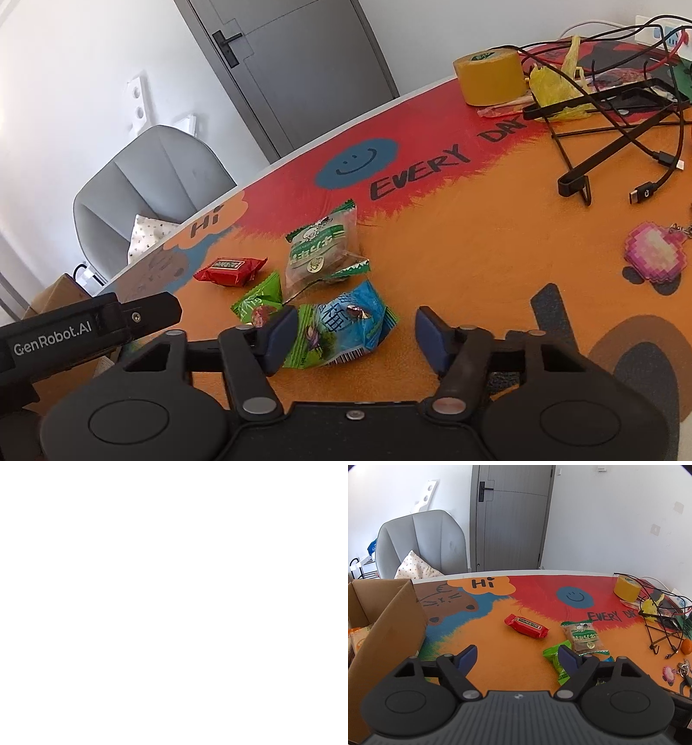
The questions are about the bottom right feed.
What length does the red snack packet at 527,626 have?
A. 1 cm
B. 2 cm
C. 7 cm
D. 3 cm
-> C.
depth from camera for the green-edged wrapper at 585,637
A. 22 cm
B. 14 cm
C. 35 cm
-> A.
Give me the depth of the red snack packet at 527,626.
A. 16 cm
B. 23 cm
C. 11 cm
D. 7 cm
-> B.
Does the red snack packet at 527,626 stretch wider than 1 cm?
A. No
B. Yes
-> B.
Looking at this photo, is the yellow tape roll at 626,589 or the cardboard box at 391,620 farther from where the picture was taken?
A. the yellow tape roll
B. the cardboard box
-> A.
